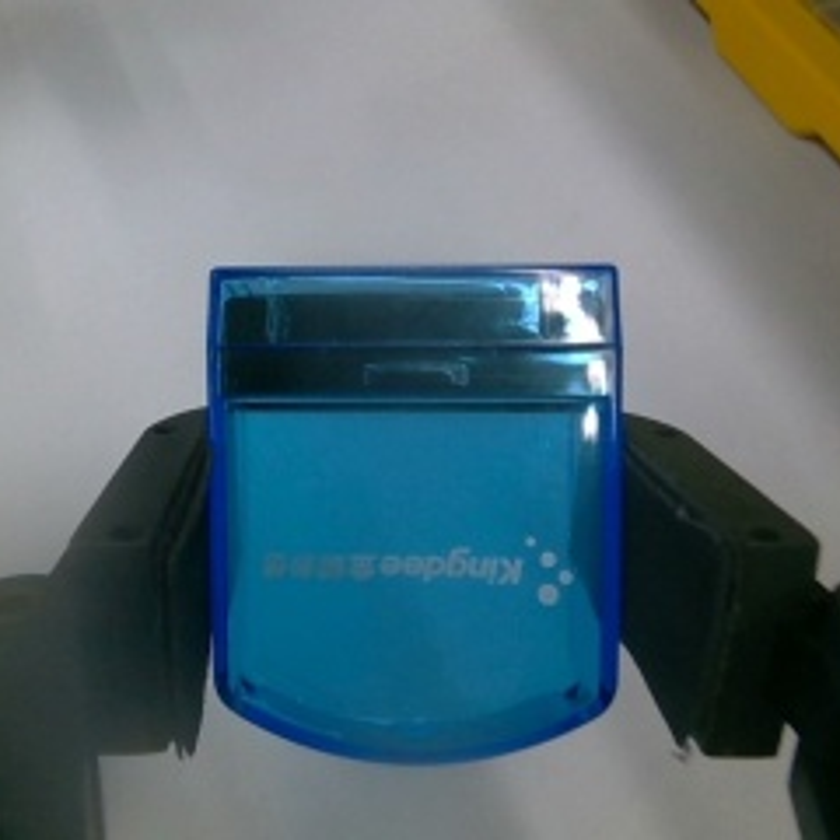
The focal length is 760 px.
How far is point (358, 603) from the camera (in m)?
0.083
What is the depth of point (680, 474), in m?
0.082
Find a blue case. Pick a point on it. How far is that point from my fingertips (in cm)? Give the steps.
Where the fingertips would meet: at (398, 463), depth ≈ 11.2 cm
Blue case: at (418, 418), depth ≈ 8.4 cm
Forward = object depth - fingertip depth = 8.4 - 11.2 = -2.8 cm
Right of the fingertips ≈ 0.0 cm
Down from the fingertips ≈ -0.7 cm
Straight-line distance = √(forward² + right² + down²) = √((-2.8)² + 0.0² + (-0.7)²) = 2.9 cm
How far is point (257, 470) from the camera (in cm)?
8.4
